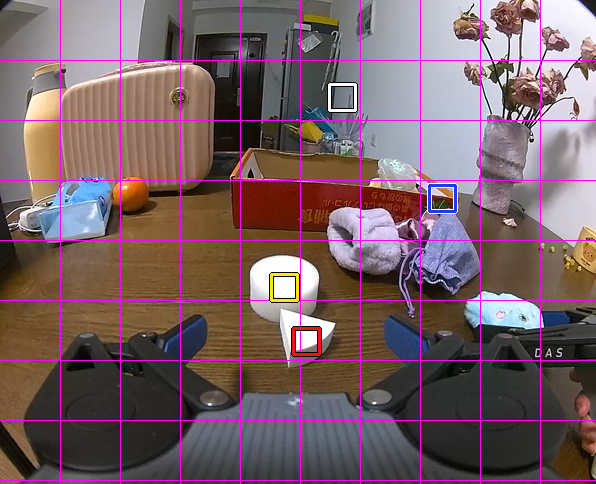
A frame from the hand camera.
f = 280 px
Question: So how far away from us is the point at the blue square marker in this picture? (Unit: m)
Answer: ~0.35 m.

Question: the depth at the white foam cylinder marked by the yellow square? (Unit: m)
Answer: ~0.22 m.

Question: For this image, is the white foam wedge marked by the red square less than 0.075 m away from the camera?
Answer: No.

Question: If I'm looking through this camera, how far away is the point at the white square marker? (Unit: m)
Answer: ~2.41 m.

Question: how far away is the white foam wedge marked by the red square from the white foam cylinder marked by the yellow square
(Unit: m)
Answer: ~0.05 m.

